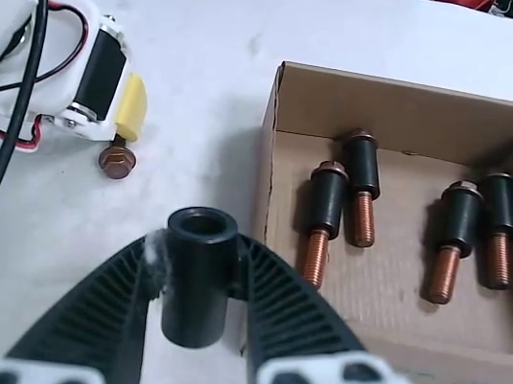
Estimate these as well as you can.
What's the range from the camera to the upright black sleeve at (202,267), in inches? 4.5
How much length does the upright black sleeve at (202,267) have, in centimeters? 4.1
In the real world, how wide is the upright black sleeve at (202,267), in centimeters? 2.0
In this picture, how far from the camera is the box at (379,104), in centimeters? 24.5
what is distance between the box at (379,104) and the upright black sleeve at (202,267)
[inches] 6.9
